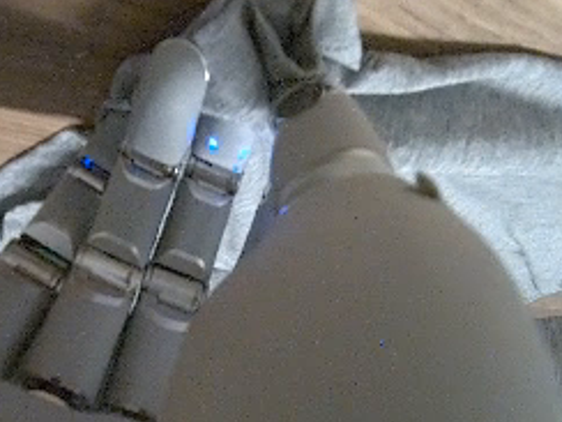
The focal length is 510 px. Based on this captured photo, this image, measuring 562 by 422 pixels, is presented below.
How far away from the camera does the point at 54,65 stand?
13.2cm

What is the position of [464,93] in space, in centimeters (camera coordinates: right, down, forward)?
(4.6, -2.7, 15.2)

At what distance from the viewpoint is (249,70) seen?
0.381ft

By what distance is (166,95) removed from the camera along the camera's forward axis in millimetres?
111

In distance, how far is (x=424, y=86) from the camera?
0.147 metres

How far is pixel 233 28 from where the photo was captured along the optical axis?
111 mm

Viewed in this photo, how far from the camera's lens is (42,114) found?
0.153 meters

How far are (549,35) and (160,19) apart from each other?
96 mm

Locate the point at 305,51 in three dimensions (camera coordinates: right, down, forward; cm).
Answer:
(0.4, -3.0, 11.4)

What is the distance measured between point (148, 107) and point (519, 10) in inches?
3.44

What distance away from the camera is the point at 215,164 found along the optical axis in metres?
0.121

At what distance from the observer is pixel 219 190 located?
0.393ft

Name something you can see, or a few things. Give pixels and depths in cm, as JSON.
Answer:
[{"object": "fabric", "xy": [291, 19], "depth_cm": 11.4}]
